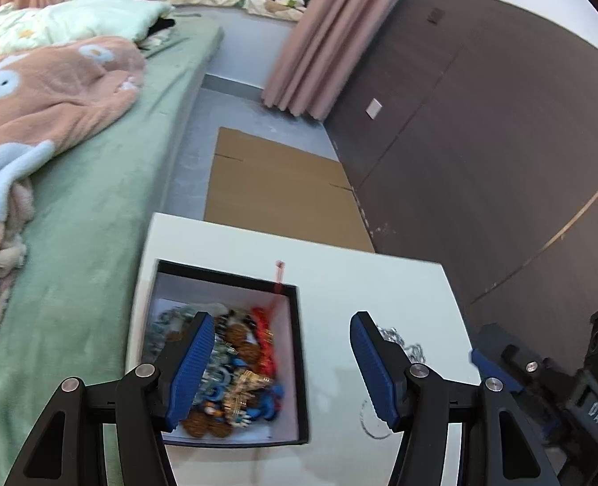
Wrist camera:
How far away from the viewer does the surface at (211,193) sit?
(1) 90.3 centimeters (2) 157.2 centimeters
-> 1
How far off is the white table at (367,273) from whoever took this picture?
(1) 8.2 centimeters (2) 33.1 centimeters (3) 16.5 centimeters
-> 2
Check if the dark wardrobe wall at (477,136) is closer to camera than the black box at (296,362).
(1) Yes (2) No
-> 2
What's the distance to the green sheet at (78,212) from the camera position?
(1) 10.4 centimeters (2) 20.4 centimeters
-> 2
